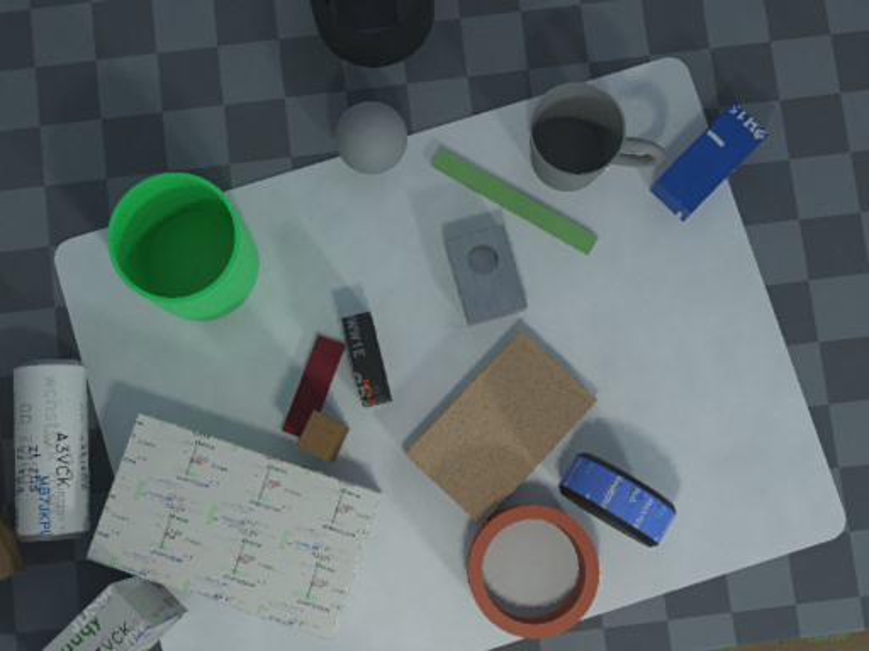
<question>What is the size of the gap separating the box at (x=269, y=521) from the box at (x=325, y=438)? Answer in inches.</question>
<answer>0.4 inches</answer>
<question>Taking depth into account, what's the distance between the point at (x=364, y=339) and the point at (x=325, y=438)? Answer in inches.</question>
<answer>3.4 inches</answer>
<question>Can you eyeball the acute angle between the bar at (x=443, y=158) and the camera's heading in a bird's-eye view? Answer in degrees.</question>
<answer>59°</answer>
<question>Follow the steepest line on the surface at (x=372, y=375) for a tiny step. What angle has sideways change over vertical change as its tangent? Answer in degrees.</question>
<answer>90°</answer>
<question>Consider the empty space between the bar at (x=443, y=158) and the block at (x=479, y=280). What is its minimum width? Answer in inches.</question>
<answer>0.7 inches</answer>
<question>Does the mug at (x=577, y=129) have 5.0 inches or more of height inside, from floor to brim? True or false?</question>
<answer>False</answer>
